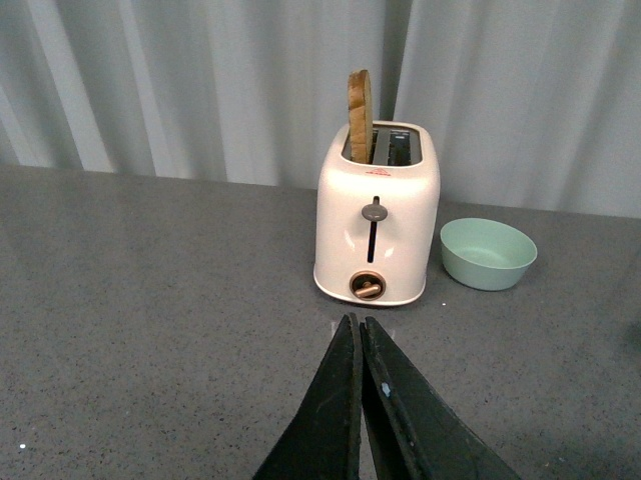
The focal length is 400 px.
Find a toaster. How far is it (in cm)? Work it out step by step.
Position in the image: (377, 205)
Edges: (318, 206), (435, 218)
Size in the image = √((435 − 318)² + (218 − 206)²) = 118 px
Real size ≈ 11.9 cm
Distance = focal length × real size ÷ size in the image = 400 × 11.9 ÷ 118 = 40.3 cm
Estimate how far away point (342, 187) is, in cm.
39.2
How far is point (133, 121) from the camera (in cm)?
74.9
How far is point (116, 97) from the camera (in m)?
0.730
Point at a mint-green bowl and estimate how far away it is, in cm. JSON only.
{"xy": [488, 255], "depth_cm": 56.0}
